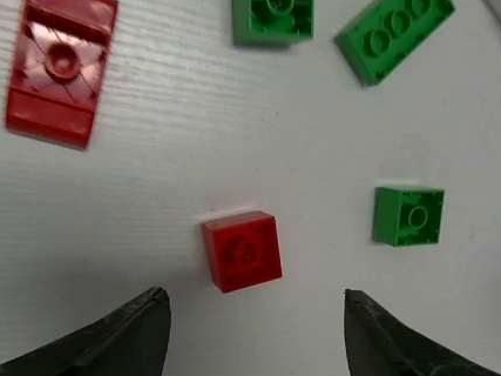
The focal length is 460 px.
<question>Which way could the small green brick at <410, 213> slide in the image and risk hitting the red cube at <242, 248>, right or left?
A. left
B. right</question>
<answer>A. left</answer>
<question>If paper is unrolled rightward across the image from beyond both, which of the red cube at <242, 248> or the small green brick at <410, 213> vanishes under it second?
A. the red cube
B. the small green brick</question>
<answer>B. the small green brick</answer>
